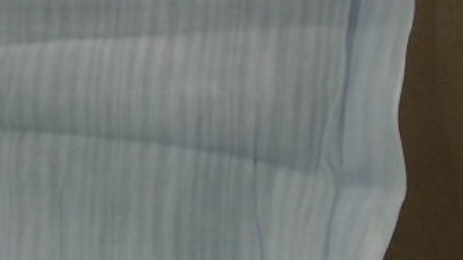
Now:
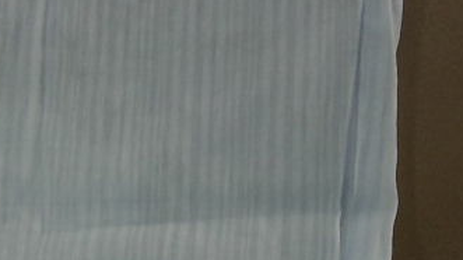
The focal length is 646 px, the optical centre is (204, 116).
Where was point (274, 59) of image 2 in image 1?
out of view
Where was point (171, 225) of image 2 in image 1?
[145, 38]
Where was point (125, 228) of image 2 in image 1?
[88, 40]
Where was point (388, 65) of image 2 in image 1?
out of view
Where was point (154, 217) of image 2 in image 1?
[124, 28]
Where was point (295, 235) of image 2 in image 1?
[293, 50]
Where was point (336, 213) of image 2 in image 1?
[342, 25]
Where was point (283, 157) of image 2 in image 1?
out of view
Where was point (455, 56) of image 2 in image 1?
out of view
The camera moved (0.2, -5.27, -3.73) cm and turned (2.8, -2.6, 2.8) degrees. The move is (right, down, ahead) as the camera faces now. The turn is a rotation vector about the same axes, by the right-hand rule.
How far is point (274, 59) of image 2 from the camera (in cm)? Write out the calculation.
Match in image 1: out of view, so can't triangulate
Depth by eye ≈ 23.0 cm
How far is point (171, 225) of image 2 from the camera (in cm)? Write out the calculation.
Match in image 1: (145, 38)
Lens distortion: small
With the camera's turn undone = (145, 38) rotated by (-2.8, 2.6, -2.8) degrees = (172, 72)
Parallax in y = 72 − 225 = -153 px
Pixels from centre = 72 − 116 = -44 px
Depth = (focal length × move down − pixels from centre × move ahead) / parallax = (646 × (-5.27) − (-44) × (-3.73)) / (-153) = (-3404.42 − 164.12) / (-153) = -3568.54 / (-153) = 23.3 cm
